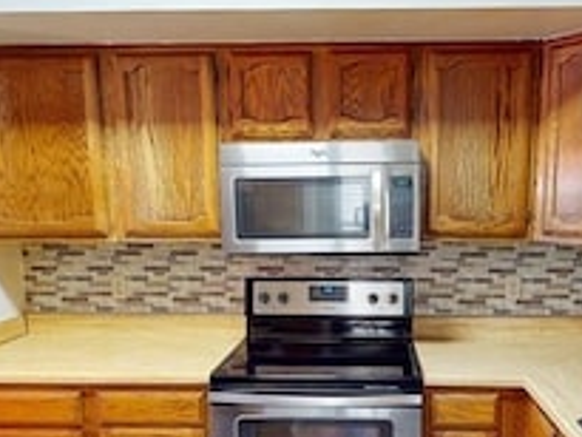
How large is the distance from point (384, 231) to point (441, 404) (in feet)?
2.17

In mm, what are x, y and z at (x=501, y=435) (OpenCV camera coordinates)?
(743, 762, 1979)

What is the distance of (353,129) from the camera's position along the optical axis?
2.42m

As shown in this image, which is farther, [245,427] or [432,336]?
[432,336]

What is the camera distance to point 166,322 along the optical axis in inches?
110

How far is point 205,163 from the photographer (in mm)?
2492

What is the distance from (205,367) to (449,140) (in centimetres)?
127

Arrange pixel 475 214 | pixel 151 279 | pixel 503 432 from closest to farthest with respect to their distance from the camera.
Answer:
1. pixel 503 432
2. pixel 475 214
3. pixel 151 279

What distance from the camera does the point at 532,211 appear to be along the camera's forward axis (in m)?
2.33

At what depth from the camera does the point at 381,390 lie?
1994mm

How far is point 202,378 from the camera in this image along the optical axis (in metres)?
2.15

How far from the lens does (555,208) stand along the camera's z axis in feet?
7.31

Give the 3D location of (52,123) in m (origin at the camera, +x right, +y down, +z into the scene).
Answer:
(-0.89, -0.34, 2.57)

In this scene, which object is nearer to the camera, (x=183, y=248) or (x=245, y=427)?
(x=245, y=427)

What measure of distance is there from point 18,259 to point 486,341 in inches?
82.6

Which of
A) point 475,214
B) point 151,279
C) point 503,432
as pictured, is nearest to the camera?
point 503,432

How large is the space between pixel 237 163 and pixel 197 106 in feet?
1.03

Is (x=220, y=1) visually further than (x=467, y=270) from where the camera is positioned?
No

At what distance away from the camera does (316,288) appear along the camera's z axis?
2490 mm

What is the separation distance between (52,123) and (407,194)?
1411 mm

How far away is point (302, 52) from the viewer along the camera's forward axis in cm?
244

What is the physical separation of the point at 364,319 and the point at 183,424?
0.82 m

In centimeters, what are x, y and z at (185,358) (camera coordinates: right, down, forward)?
(-38, 56, 237)
